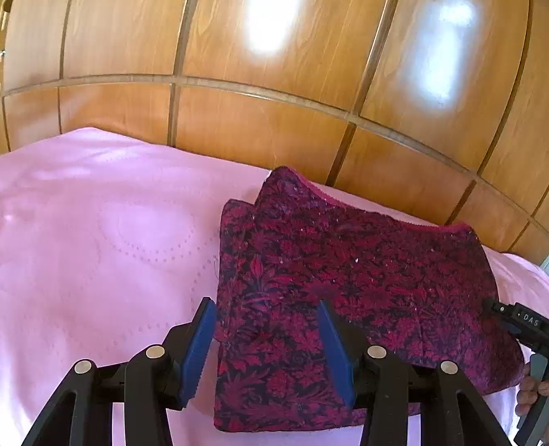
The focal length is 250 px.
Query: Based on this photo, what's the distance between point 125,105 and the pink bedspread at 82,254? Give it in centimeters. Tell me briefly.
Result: Straight-line distance, point 125,105 to the pink bedspread at 82,254: 45.9 cm.
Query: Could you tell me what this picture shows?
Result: Black grippers are near a dark maroon patterned cloth lying on a pink-covered bed with a shiny wooden headboard behind it.
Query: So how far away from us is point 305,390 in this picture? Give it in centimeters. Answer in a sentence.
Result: From the viewpoint of this photo, point 305,390 is 14.2 cm away.
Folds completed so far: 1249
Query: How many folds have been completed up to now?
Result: So far, 1249 folds have been completed.
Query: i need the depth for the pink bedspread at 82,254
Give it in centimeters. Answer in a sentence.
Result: From the lens, the pink bedspread at 82,254 is about 22.4 cm away.
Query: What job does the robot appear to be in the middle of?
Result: It seems to be handling or folding a piece of fabric on a bed.
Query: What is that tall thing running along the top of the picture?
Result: A wooden panelled headboard
